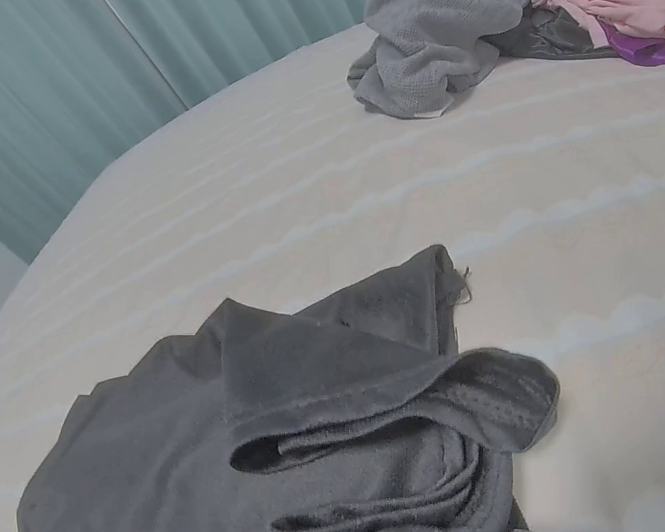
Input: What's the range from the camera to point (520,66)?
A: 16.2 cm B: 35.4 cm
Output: B
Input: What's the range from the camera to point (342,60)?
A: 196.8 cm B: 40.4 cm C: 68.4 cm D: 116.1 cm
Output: C
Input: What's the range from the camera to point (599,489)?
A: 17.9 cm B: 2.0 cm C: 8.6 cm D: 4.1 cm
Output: C
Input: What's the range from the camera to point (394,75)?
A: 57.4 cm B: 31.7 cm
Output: B
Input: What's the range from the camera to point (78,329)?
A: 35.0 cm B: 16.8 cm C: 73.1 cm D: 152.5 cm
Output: A
